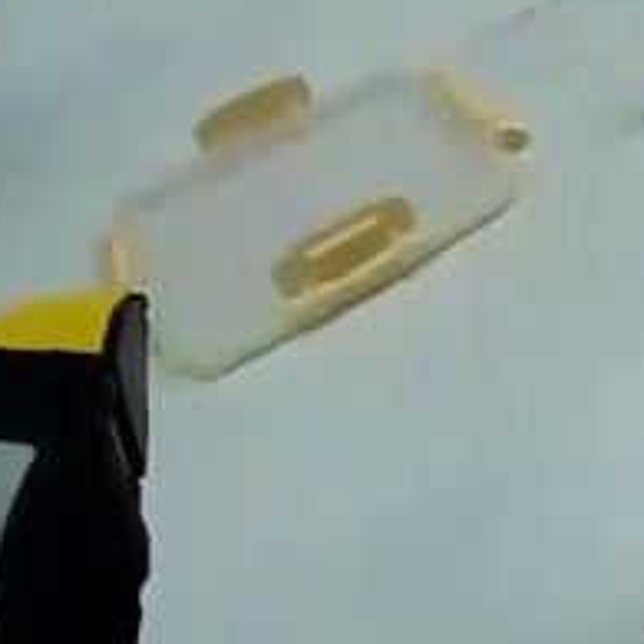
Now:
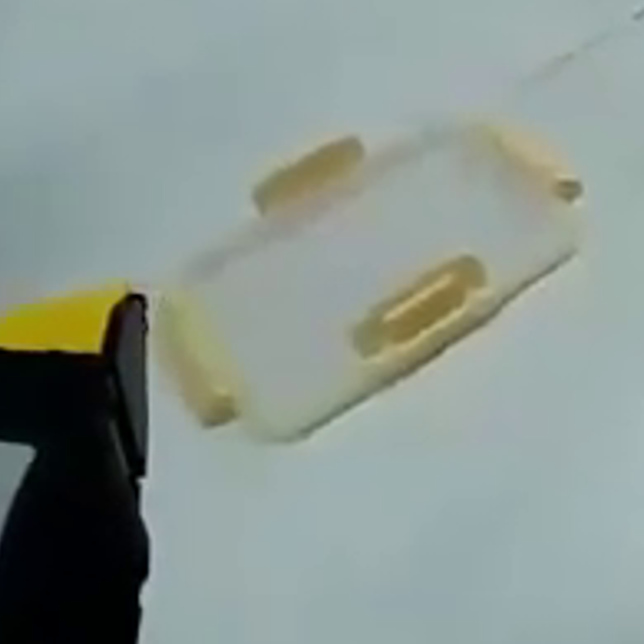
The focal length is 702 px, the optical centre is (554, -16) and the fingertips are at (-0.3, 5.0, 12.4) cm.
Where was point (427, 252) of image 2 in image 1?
[358, 195]
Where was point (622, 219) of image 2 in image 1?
[571, 172]
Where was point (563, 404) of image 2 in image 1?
[491, 358]
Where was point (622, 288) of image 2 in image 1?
[563, 242]
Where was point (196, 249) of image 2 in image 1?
[136, 184]
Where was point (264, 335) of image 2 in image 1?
[189, 268]
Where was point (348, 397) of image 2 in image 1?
[272, 338]
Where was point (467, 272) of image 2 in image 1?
[394, 214]
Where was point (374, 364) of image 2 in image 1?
[296, 306]
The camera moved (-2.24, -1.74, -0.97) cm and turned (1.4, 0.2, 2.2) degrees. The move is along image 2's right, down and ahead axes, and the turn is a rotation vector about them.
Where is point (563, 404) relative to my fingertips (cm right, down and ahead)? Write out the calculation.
Same point in image 1: (491, 358)
Lens distortion: too large to triangulate
Estimated depth ~ 23.1 cm
Right of the camera ~ 0.3 cm
Down from the camera ~ 15.9 cm
From the fingertips = (right, down, depth) - fingertips = (0.3, 15.9, 23.1) - (-0.3, 5.0, 12.4) = (0.6, 10.9, 10.7) cm
If I closed now, would that point be between the fingertips? no
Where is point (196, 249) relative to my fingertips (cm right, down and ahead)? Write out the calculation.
Same point in image 1: (136, 184)
Lens distortion: too large to triangulate
Estimated depth ~ 29.5 cm
Right of the camera ~ -17.6 cm
Down from the camera ~ 13.0 cm
From the fingertips = (right, down, depth) - fingertips = (-17.6, 13.0, 29.5) - (-0.3, 5.0, 12.4) = (-17.3, 8.0, 17.1) cm
If I closed now, would that point be between the fingertips? no
